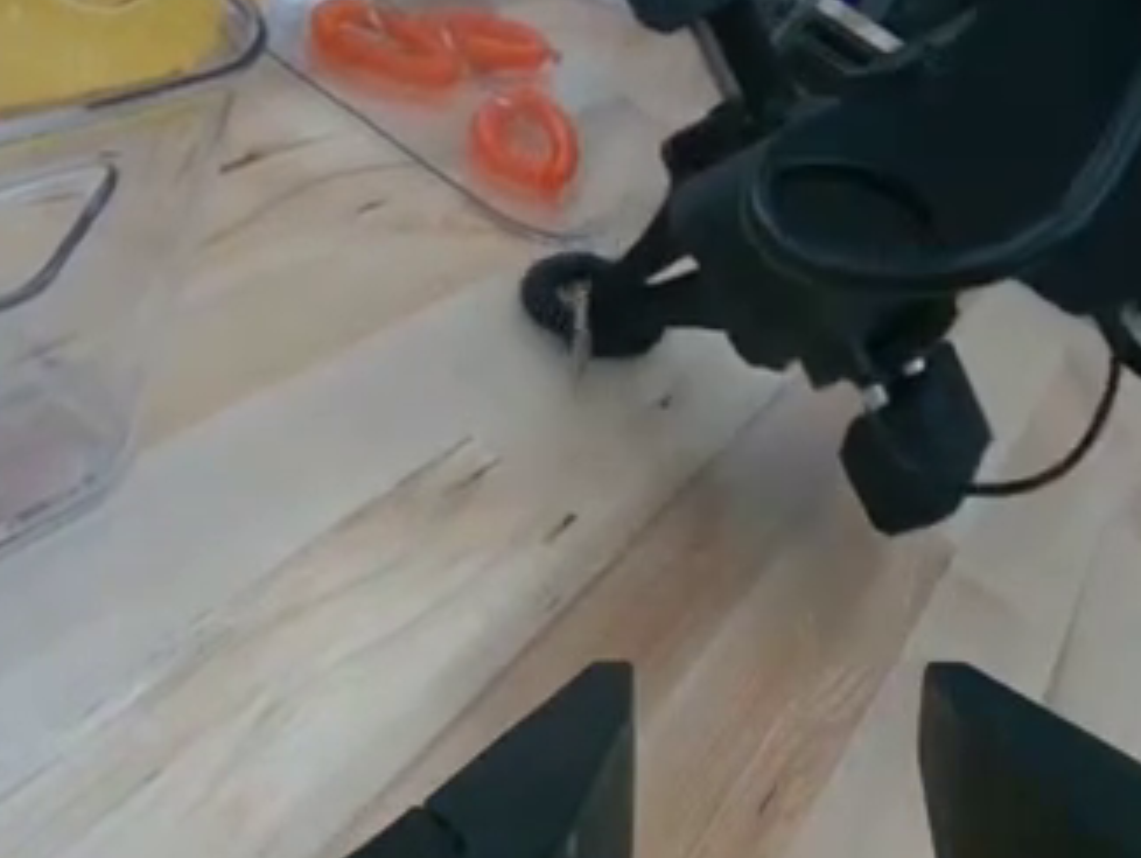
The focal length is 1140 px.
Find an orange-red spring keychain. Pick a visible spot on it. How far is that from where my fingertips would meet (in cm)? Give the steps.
Where the fingertips would meet: pixel (788, 721), depth ≈ 11.0 cm
Orange-red spring keychain: pixel (523, 127), depth ≈ 45.0 cm
Forward = object depth − fingertip depth = 45.0 − 11.0 = 34.0 cm
Right of the fingertips ≈ -7.4 cm
Down from the fingertips ≈ -17.6 cm
Straight-line distance = √(forward² + right² + down²) = √(34.0² + (-7.4)² + (-17.6)²) = 39.0 cm
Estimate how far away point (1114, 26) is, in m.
0.215
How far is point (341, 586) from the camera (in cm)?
26.7
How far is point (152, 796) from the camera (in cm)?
21.5
